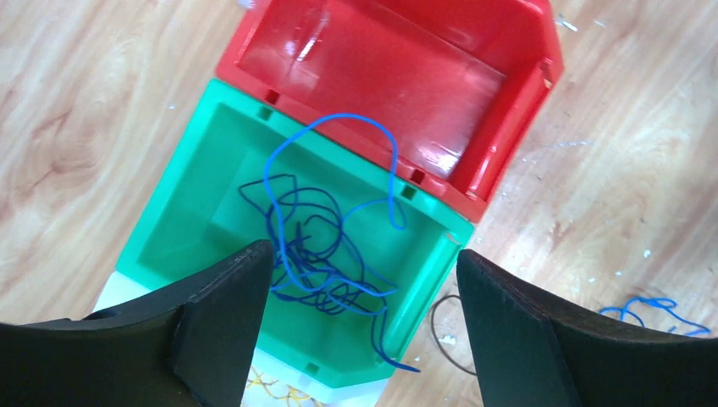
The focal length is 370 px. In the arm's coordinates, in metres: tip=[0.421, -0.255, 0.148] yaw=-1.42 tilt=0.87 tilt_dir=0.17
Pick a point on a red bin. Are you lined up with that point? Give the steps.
Red bin: at (442, 67)
Spot straight below the gripper: (371, 231)
Error right in the picture ≈ 0.051 m
Error up in the picture ≈ 0.122 m
Picture right, in the arm's axes = (cos(yaw), sin(yaw)) = (cos(-1.42), sin(-1.42)) = (0.150, -0.989)
Picture up, in the arm's axes = (-sin(yaw), cos(yaw)) = (0.989, 0.150)
Move = error right × picture right + error up × picture up = 0.051 × (0.150, -0.989) + 0.122 × (0.989, 0.150) = (0.128, -0.032) m
Target = tip + move = (0.421, -0.255) + (0.128, -0.032) = (0.549, -0.287) m
Distance to move = √(0.128² + (-0.032)²) = 0.132 m
Lined up (within 0.02 m)? 0.132 ≥ 0.02, so no
